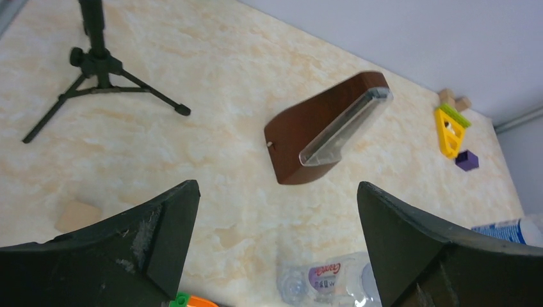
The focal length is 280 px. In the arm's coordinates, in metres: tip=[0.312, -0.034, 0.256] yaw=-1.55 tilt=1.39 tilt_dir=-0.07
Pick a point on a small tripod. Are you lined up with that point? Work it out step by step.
Small tripod: at (97, 63)
Going straight down, the gripper lands at: (193, 252)
Gap right in the picture: about -0.147 m
Gap up in the picture: about 0.182 m
Picture right, in the arm's axes = (cos(yaw), sin(yaw)) = (cos(-1.55), sin(-1.55)) = (0.021, -1.000)
Picture up, in the arm's axes = (-sin(yaw), cos(yaw)) = (1.000, 0.021)
Move = gap right * picture right + gap up * picture up = -0.147 * (0.021, -1.000) + 0.182 * (1.000, 0.021) = (0.179, 0.151) m
Goal = tip + move = (0.312, -0.034) + (0.179, 0.151) = (0.491, 0.117) m
Distance to move = sqrt(0.179^2 + 0.151^2) = 0.234 m
Lined up (within 0.02 m)? 0.234 >= 0.02, so no
